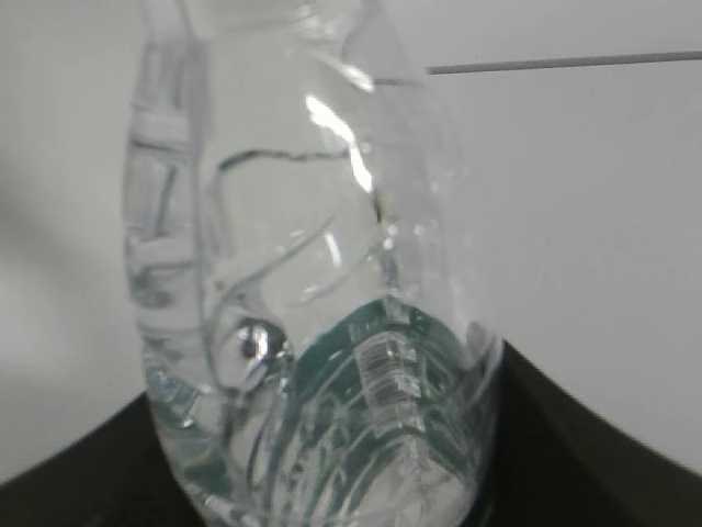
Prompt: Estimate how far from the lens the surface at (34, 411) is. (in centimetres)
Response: Roughly 22.5 centimetres.

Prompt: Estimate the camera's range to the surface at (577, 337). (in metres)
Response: It's about 0.304 metres away.

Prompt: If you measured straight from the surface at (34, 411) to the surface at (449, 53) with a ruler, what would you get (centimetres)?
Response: The distance is about 34.5 centimetres.

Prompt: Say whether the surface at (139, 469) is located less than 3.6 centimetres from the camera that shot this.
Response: no

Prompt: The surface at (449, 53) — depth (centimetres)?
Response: About 40.6 centimetres.

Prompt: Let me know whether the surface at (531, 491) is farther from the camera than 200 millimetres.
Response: no

